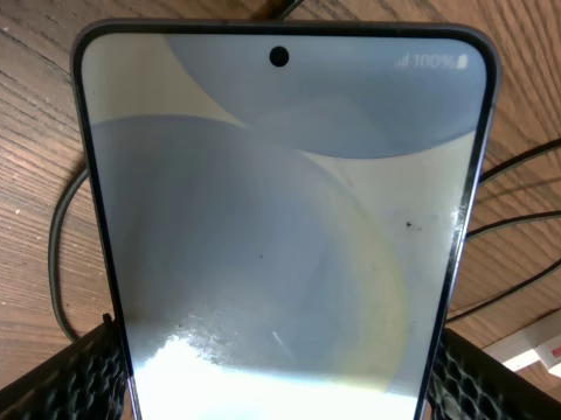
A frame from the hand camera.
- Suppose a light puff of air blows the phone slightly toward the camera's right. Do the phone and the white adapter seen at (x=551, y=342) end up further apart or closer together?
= closer together
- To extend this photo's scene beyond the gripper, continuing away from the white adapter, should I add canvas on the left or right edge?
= left
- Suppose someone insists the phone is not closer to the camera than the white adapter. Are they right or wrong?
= wrong
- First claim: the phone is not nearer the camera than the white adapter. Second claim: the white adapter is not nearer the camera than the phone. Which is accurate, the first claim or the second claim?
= the second claim
